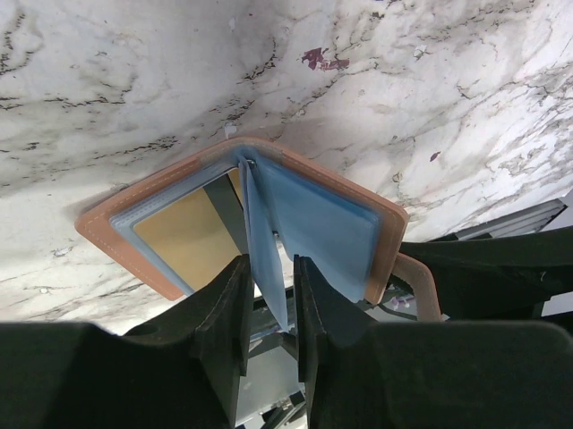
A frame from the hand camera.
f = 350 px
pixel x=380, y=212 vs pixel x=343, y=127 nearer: Pixel x=380, y=212
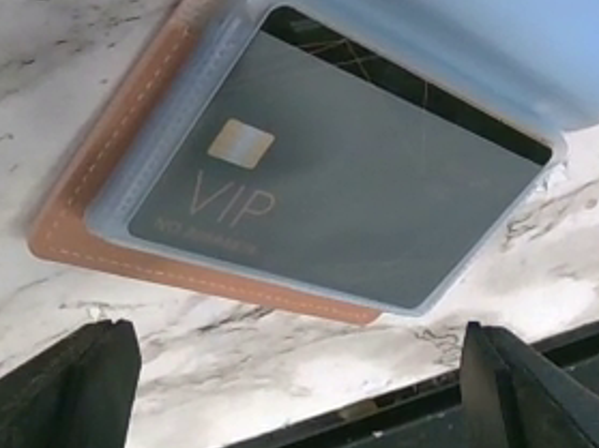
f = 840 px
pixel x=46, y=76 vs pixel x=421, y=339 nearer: Pixel x=46, y=76
